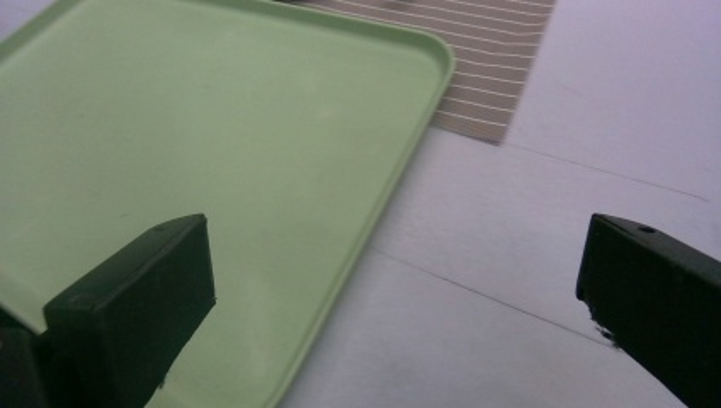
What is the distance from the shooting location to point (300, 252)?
19.7cm

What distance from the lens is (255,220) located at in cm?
21.1

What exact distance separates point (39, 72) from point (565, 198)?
0.413m

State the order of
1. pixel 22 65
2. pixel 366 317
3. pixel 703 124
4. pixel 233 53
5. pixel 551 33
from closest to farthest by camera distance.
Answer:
1. pixel 366 317
2. pixel 703 124
3. pixel 551 33
4. pixel 233 53
5. pixel 22 65

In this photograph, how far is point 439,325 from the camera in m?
0.172

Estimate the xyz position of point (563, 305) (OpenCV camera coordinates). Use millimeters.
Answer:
(94, 47, 170)

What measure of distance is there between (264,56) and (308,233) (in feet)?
0.515

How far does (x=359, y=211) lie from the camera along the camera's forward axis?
0.204 meters

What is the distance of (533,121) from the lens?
0.733 feet

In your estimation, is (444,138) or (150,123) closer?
(444,138)

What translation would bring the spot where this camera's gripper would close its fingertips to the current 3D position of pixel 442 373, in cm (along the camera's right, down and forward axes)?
(2.8, 6.8, 5.0)

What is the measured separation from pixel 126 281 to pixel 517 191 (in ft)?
0.621

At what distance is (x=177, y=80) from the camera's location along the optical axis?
282mm

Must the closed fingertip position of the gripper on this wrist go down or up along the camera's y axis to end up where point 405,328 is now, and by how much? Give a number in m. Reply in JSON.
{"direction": "down", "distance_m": 0.052}

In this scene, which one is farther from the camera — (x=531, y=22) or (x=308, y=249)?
(x=531, y=22)

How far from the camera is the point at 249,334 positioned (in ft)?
0.588

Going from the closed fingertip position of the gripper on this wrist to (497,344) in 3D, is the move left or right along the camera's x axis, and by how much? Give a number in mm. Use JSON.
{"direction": "right", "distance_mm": 53}

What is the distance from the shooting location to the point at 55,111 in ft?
0.929

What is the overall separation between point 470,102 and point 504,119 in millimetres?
24

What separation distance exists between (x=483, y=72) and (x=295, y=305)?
191 mm

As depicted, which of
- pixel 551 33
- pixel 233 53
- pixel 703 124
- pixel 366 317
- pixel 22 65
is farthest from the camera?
pixel 22 65

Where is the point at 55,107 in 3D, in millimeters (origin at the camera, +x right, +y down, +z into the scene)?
(-237, -74, 285)

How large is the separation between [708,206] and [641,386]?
0.101 m

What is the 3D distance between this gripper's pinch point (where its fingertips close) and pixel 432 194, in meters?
0.101

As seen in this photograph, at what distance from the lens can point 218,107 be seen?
26.1 centimetres

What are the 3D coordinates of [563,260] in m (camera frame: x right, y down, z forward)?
(0.100, 0.028, 0.180)

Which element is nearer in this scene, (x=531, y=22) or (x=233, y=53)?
(x=531, y=22)
